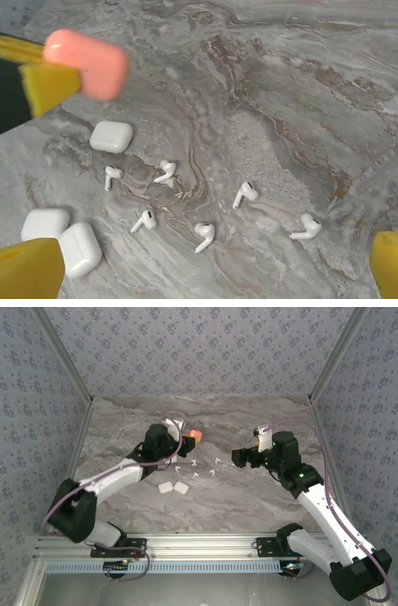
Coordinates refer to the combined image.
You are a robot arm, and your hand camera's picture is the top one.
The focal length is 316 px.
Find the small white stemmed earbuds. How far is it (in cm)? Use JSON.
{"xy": [205, 235], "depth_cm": 33.0}
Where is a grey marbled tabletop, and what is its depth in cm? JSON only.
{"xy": [316, 98], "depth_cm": 39.0}
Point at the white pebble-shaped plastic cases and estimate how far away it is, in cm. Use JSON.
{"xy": [111, 136], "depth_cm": 42.8}
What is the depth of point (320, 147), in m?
0.355
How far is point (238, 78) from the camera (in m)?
0.443
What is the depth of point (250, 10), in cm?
51.1
